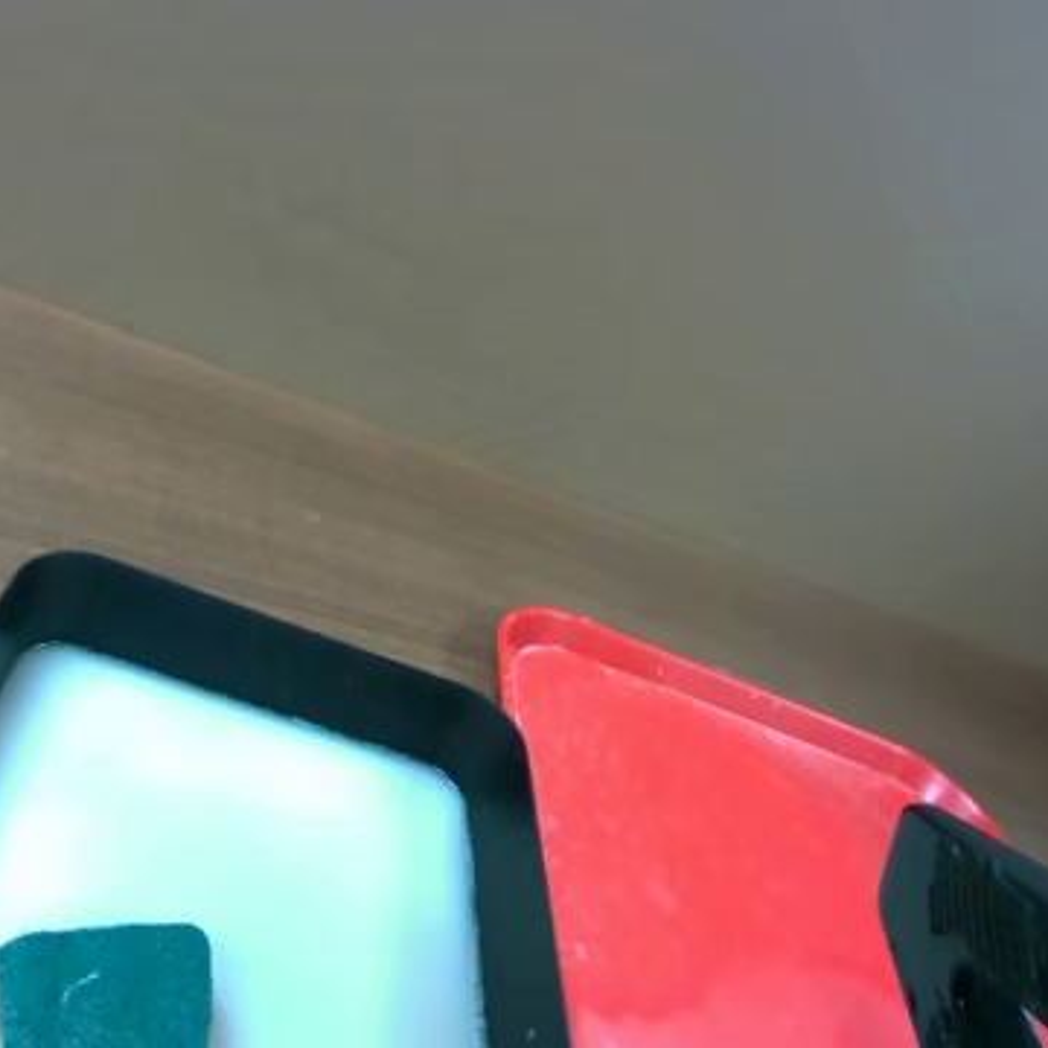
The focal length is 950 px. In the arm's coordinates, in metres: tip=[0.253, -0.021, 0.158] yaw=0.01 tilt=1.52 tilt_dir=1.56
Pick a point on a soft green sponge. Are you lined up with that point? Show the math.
Soft green sponge: pixel (100, 988)
Where the gripper would land if it went straight down: below the picture
Error right in the picture ≈ -0.015 m
Error up in the picture ≈ 0.067 m
Picture right, in the arm's axes = (cos(yaw), sin(yaw)) = (cos(0.01), sin(0.01)) = (1.000, 0.010)
Picture up, in the arm's axes = (-sin(yaw), cos(yaw)) = (-0.010, 1.000)
Move = error right × picture right + error up × picture up = -0.015 × (1.000, 0.010) + 0.067 × (-0.010, 1.000) = (-0.016, 0.067) m
Target = tip + move = (0.253, -0.021) + (-0.016, 0.067) = (0.237, 0.046) m
Length of the move = √((-0.016)² + 0.067²) = 0.069 m
Lined up (within 0.02 m)? 0.069 ≥ 0.02, so no
